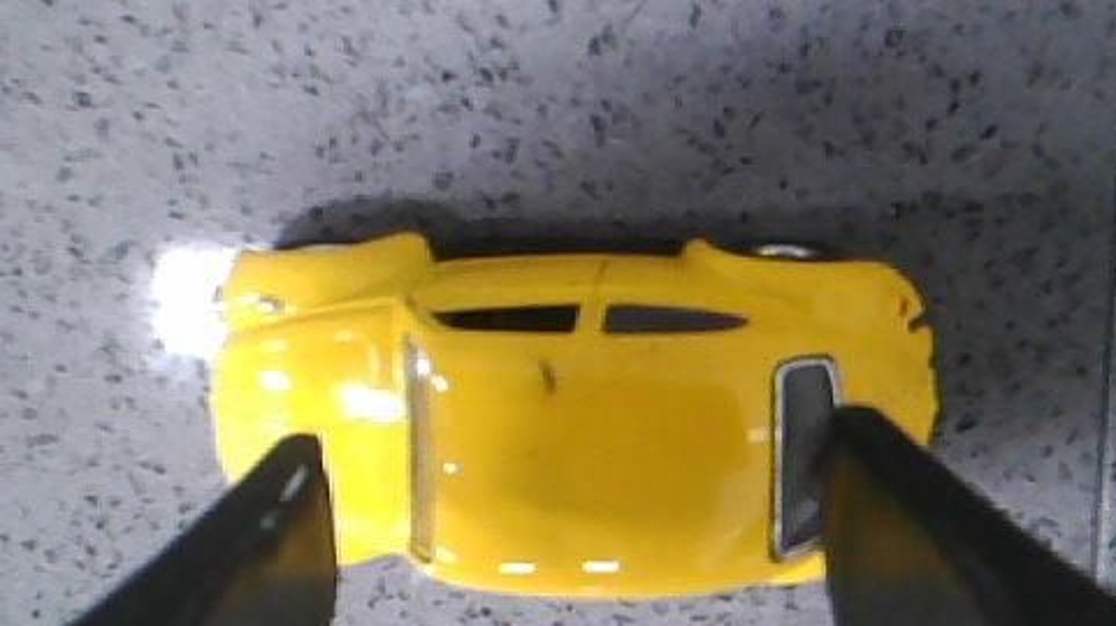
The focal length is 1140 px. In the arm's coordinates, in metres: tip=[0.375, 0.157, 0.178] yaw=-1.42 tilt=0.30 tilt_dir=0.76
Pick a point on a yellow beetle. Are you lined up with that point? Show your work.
Yellow beetle: at (571, 425)
Going straight down, the gripper lands at: (630, 432)
Gap right in the image ≈ -0.007 m
Gap up in the image ≈ 0.001 m
Image right, in the arm's axes = (cos(yaw), sin(yaw)) = (cos(-1.42), sin(-1.42)) = (0.150, -0.989)
Image up, in the arm's axes = (-sin(yaw), cos(yaw)) = (0.989, 0.150)
Move = gap right × image right + gap up × image up = -0.007 × (0.150, -0.989) + 0.001 × (0.989, 0.150) = (0.000, 0.007) m
Goal = tip + move = (0.375, 0.157) + (0.000, 0.007) = (0.375, 0.164) m
Length of the move = √(0.000² + 0.007²) = 0.007 m
Lined up (within 0.02 m)? 0.007 < 0.02, so yes
